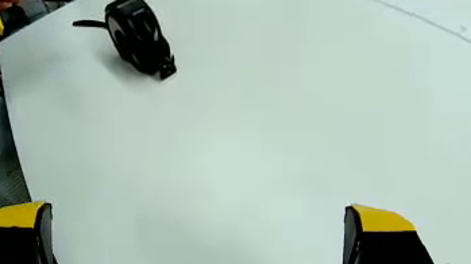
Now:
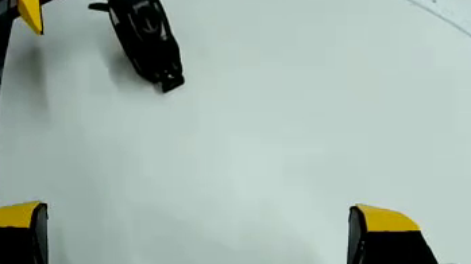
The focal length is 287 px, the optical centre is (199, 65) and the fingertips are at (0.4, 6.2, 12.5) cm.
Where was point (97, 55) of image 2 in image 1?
[95, 60]
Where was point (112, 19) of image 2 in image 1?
[110, 27]
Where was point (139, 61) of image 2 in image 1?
[138, 57]
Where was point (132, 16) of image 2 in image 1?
[132, 21]
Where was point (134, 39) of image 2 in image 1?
[133, 40]
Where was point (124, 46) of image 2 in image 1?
[120, 49]
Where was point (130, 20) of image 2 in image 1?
[130, 25]
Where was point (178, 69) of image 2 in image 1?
[171, 61]
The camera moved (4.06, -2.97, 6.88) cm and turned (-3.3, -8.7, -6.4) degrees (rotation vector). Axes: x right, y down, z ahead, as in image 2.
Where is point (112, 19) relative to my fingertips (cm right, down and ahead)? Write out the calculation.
In image 1: (110, 27)
Lens distortion: small
Corrected for the turn = (110, 27) rotated by (3.3, 8.7, 6.4) degrees = (161, 4)
Shift in x = 161 - 112 = 49 px
Pixels from centre = 161 - 199 = -38 px
Depth = (focal length * move right - pixels from centre * move ahead) / shift = (287 * 4.06 - (-38) * 6.88) / 49 = (1165.22 - (-261.44)) / 49 = 1426.66 / 49 = 29.1 cm
Right of the camera: about -9.2 cm
Down from the camera: about -4.9 cm
From the fingertips = (right, down, depth) - fingertips = (-9.2, -4.9, 29.1) - (0.4, 6.2, 12.5) = (-9.6, -11.1, 16.6) cm
Between the fingers? no
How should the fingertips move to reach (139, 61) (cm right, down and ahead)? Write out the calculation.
In image 1: (138, 57)
Lens distortion: small
Corrected for the turn = (138, 57) rotated by (3.3, 8.7, 6.4) degrees = (184, 36)
Shift in x = 184 - 139 = 45 px
Pixels from centre = 184 - 199 = -15 px
Depth = (focal length * move right - pixels from centre * move ahead) / shift = (287 * 4.06 - (-15) * 6.88) / 45 = (1165.22 - (-103.2)) / 45 = 1268.42 / 45 = 28.2 cm
Right of the camera = (x - centre x) * depth / focal length = (139 - 199) * 28.2 / 287 = -5.9 cm
Down from the camera = (y - centre y) * depth / focal length = (61 - 65) * 28.2 / 287 = -0.4 cm
From the fingertips = (right, down, depth) - fingertips = (-5.9, -0.4, 28.2) - (0.4, 6.2, 12.5) = (-6.3, -6.6, 15.7) cm
Between the fingers? no
